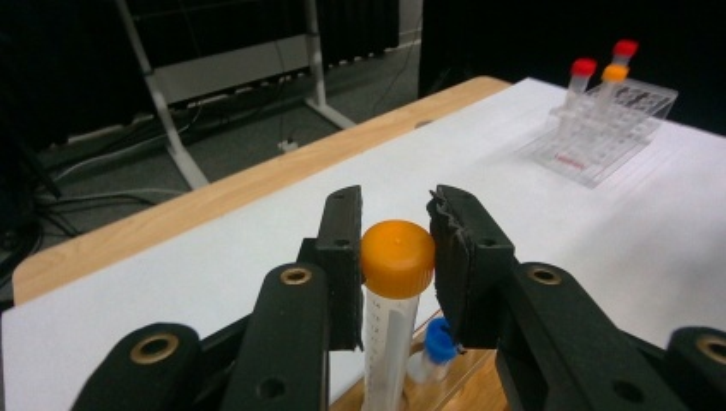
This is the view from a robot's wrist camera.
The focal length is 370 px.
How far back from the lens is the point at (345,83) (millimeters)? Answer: It's 2270 millimeters away.
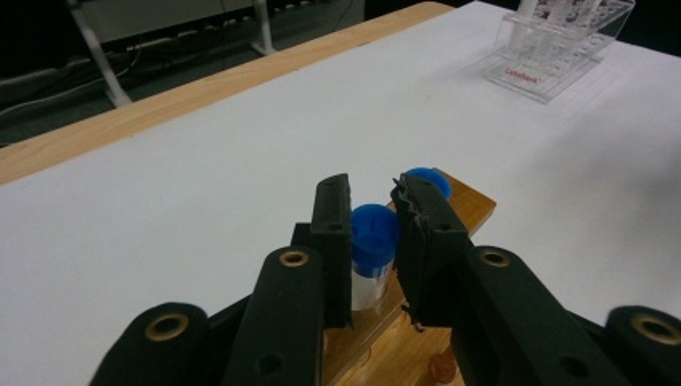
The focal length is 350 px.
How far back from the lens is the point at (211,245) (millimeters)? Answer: It's 242 millimeters away.
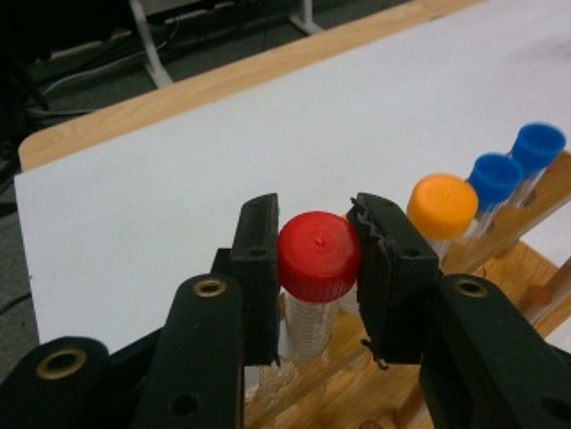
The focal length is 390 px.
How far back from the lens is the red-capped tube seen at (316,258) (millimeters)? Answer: It's 86 millimeters away.
